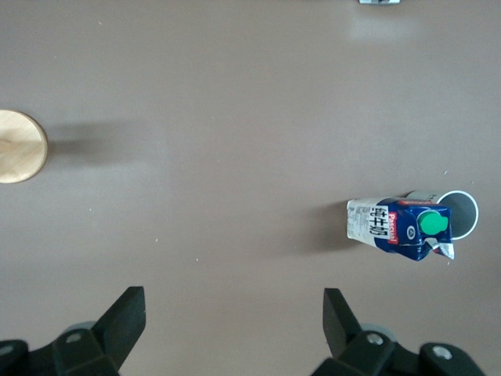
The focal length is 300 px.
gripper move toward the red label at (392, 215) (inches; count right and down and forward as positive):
(+8.5, -0.1, +11.1)
